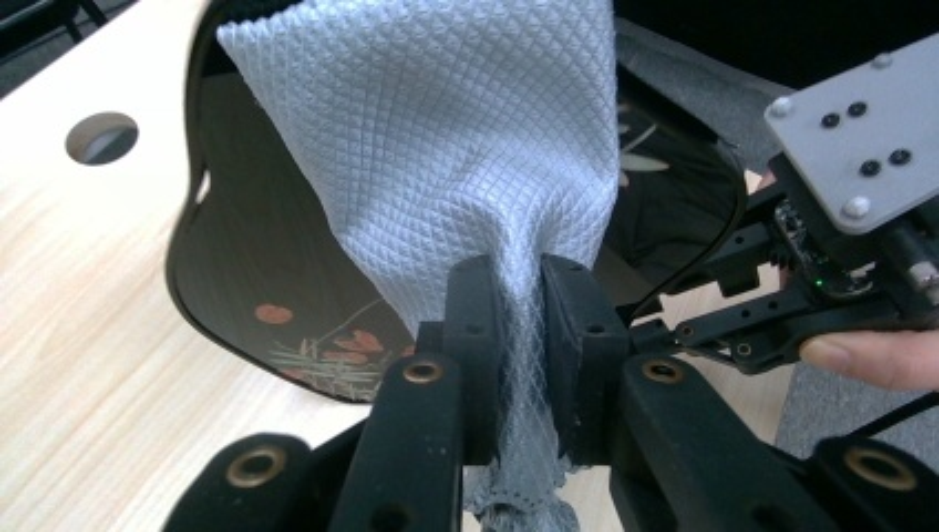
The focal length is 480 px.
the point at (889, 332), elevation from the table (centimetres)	15.8
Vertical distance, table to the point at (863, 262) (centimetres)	17.1
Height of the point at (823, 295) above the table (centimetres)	15.4
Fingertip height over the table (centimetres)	20.2
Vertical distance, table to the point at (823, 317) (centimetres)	15.1
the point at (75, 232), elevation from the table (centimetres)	0.0
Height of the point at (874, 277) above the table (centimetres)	16.5
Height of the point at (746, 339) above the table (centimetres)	13.2
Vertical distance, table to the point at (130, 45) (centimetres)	0.0
